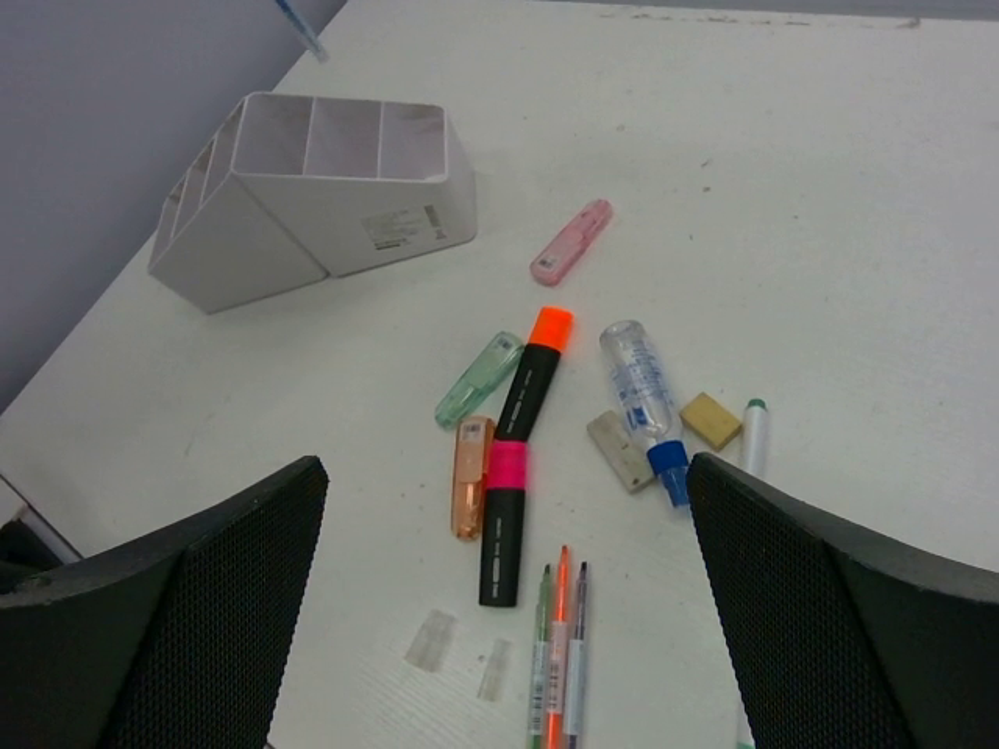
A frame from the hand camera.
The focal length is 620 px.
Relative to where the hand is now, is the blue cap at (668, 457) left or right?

right

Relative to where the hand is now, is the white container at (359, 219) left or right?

left

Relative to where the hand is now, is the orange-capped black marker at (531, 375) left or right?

right

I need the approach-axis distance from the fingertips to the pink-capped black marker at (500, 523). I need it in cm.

9.9

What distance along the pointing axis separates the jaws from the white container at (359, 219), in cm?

33.5

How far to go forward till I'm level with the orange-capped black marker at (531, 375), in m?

0.198

